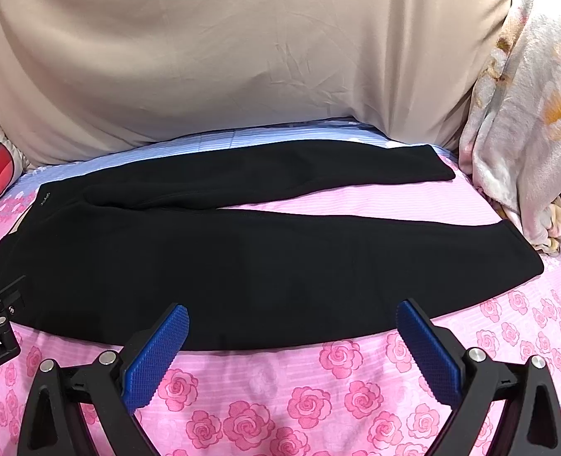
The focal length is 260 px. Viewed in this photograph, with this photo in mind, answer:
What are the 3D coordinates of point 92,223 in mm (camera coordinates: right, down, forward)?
(-263, -7, 288)

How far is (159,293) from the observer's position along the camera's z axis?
225mm

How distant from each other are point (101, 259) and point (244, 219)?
0.19 meters

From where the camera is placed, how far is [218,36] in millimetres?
316

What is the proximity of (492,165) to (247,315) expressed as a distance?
20.37 inches

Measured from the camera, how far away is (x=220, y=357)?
0.19 meters

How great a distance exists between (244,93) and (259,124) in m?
0.10

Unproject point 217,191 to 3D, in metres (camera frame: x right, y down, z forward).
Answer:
(-0.088, -0.051, 0.345)

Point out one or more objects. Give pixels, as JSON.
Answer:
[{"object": "hem", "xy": [525, 265]}]

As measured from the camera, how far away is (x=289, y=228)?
29.4cm

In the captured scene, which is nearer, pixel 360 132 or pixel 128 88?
pixel 128 88

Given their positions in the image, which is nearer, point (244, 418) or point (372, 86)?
point (244, 418)

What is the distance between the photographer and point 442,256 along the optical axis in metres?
0.26

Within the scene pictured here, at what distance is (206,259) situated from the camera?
259 millimetres

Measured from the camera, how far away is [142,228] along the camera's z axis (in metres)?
0.29

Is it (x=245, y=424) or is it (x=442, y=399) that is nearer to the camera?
(x=442, y=399)

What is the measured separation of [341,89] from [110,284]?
0.49 m

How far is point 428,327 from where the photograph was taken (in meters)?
0.08
